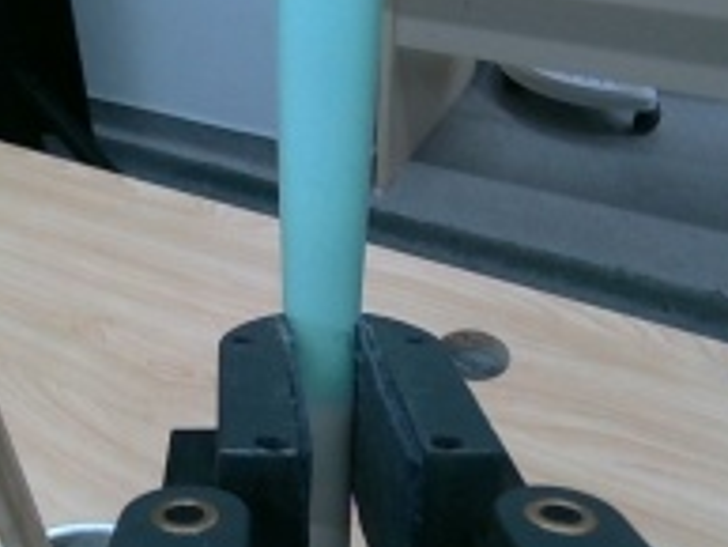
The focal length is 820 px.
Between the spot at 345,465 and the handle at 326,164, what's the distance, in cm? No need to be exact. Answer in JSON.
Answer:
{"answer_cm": 5}
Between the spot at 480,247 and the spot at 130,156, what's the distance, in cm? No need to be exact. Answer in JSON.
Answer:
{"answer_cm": 88}
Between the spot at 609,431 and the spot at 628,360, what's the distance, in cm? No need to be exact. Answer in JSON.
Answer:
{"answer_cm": 7}
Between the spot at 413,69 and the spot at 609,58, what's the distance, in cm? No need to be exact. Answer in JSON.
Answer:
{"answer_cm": 44}
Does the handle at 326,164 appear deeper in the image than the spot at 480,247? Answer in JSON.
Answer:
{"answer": false}
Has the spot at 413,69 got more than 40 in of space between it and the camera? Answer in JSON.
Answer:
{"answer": true}
